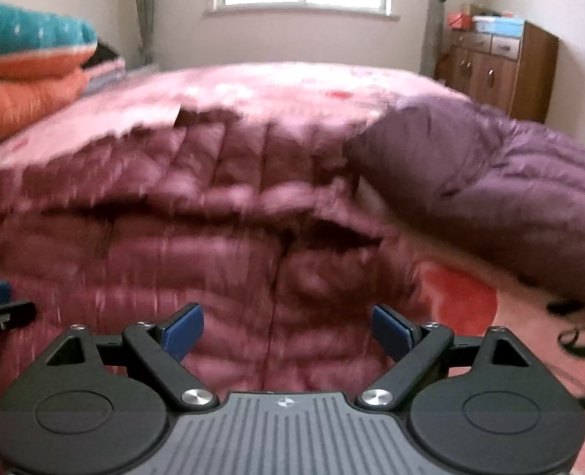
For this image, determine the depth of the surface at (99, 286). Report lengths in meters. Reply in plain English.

It's about 0.181 meters away.

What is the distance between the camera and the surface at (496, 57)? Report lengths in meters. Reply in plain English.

Looks like 1.206 meters.

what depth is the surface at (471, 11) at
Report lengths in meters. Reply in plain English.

1.330 meters.

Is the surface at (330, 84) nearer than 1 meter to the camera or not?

Yep.

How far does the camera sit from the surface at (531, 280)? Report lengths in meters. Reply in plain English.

Maybe 0.221 meters.

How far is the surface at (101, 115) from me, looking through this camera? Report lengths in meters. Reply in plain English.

The camera is 0.647 meters from the surface at (101, 115).

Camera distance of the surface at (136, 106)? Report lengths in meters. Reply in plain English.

Approximately 0.668 meters.

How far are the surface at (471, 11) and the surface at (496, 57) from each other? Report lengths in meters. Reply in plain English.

0.488 meters

